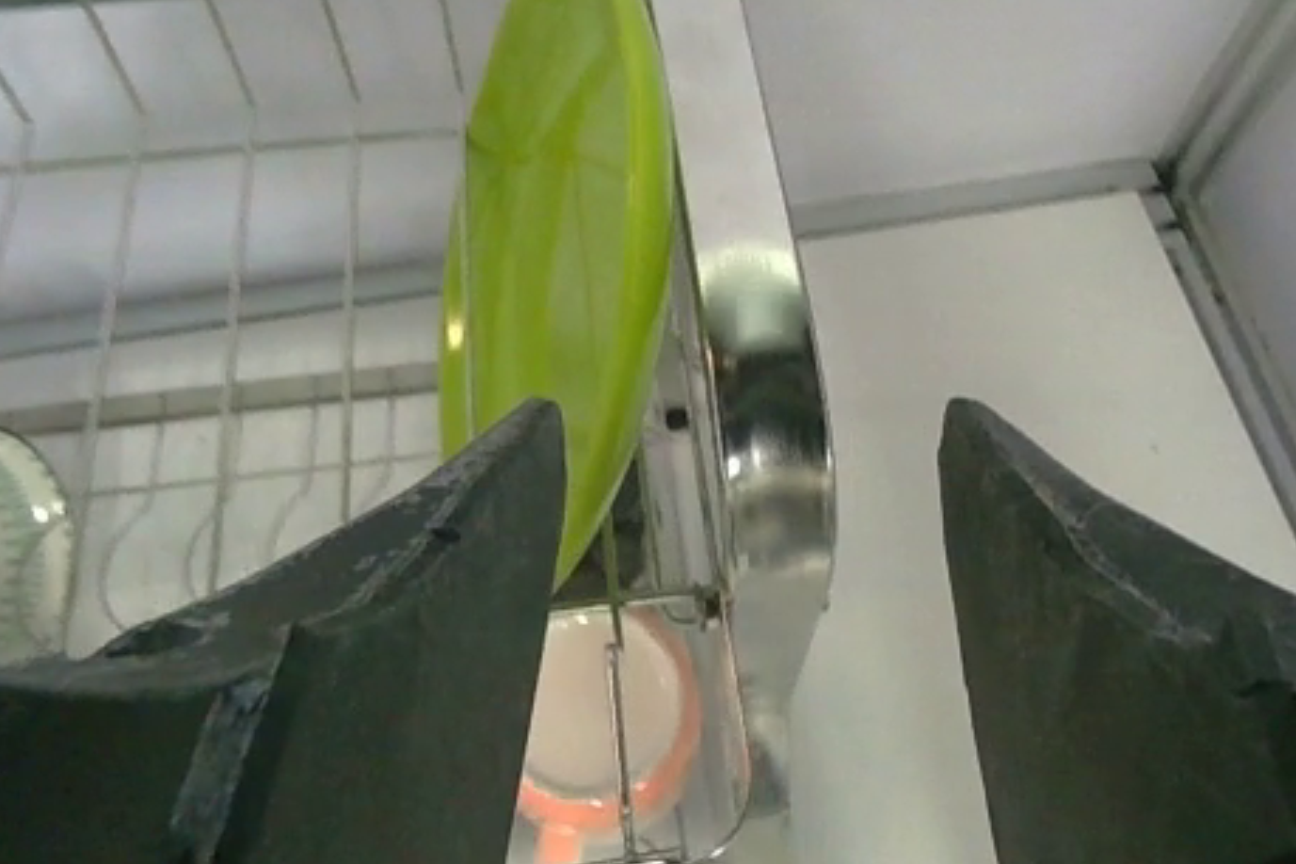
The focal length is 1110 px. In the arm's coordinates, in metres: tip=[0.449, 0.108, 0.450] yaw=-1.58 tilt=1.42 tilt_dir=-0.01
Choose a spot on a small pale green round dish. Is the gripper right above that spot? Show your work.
Small pale green round dish: pixel (563, 221)
Where the gripper would land: (738, 519)
Error right in the picture ≈ -0.040 m
Error up in the picture ≈ 0.082 m
Picture right, in the arm's axes = (cos(yaw), sin(yaw)) = (cos(-1.58), sin(-1.58)) = (-0.009, -1.000)
Picture up, in the arm's axes = (-sin(yaw), cos(yaw)) = (1.000, -0.009)
Move = error right × picture right + error up × picture up = -0.040 × (-0.009, -1.000) + 0.082 × (1.000, -0.009) = (0.082, 0.039) m
New position = tip + move = (0.449, 0.108) + (0.082, 0.039) = (0.531, 0.147) m
Distance to move = √(0.082² + 0.039²) = 0.091 m
Lined up (within 0.02 m)? 0.091 ≥ 0.02, so no
